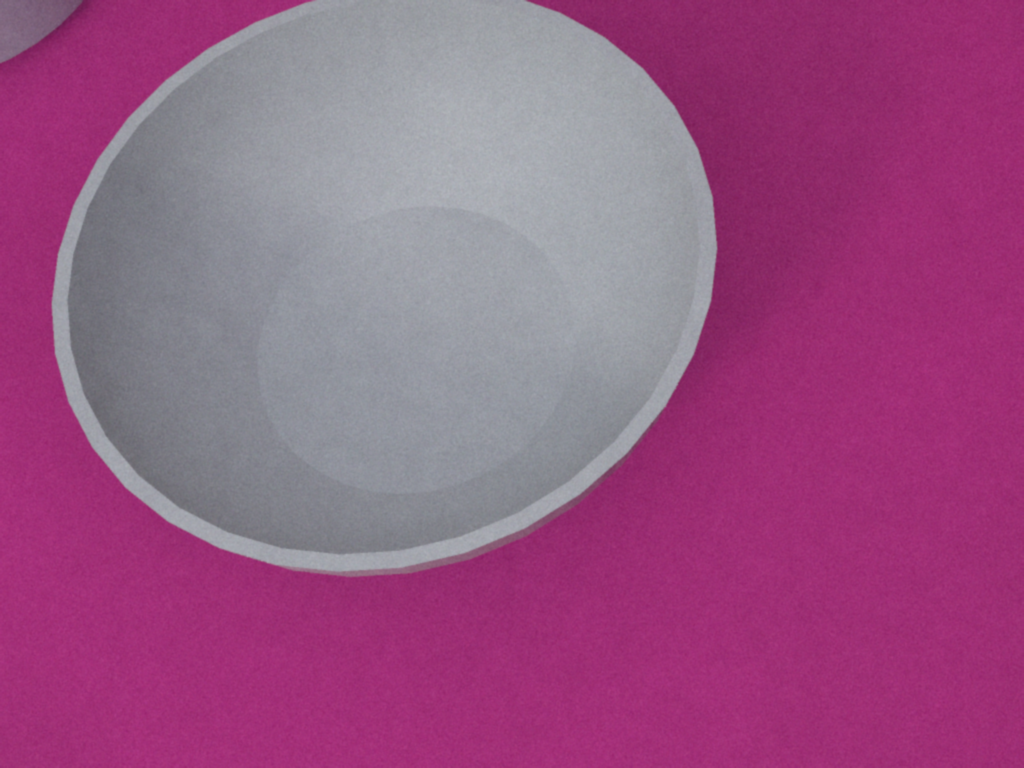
Measured from the camera, the spot at pixel [235, 447] is 30.9 cm away.
The distance between the lens and the bowl at pixel [384, 282] is 32.9 cm.
The spot at pixel [258, 412] lies at roughly 31.8 cm from the camera.
The distance from the camera to the spot at pixel [355, 382] is 32.0 cm.
Seen from the camera, the spot at pixel [100, 419] lies at a depth of 28.2 cm.
The actual distance between the spot at pixel [100, 419] and the bowl at pixel [384, 282] is close to 7.2 cm.
